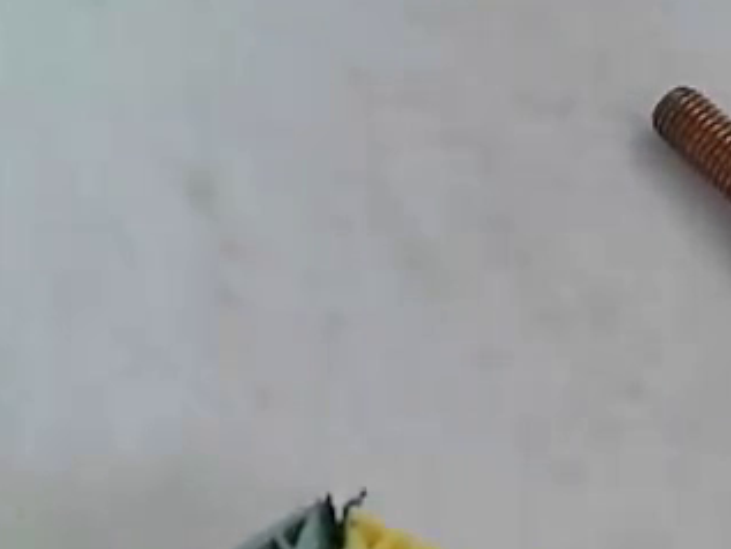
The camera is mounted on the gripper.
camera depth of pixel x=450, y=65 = 198mm.
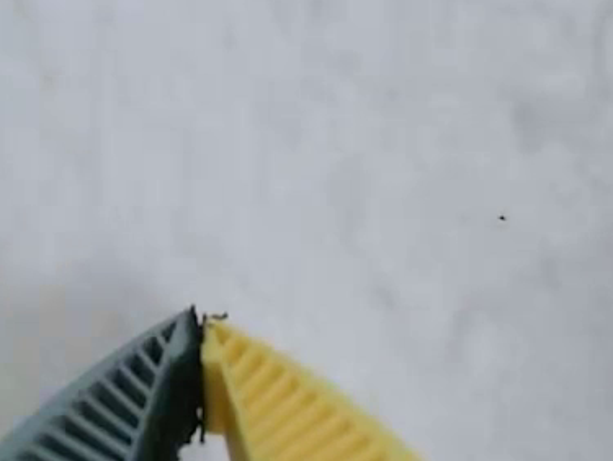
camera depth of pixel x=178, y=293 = 146mm.
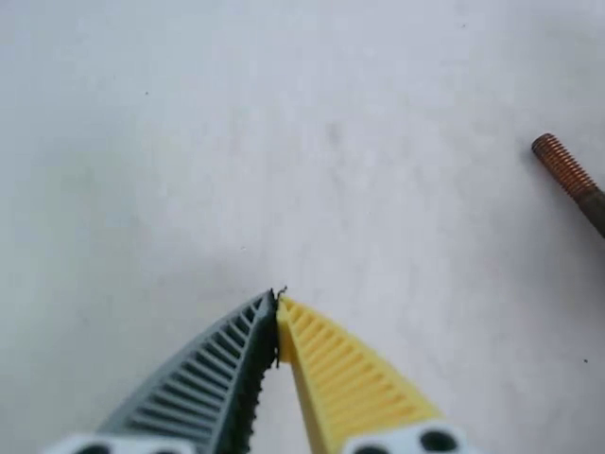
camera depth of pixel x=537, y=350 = 148mm.
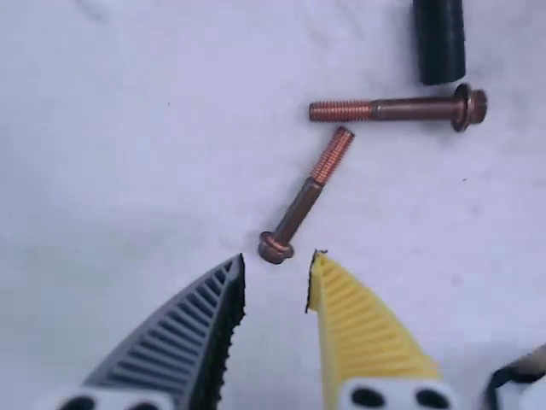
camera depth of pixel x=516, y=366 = 225mm.
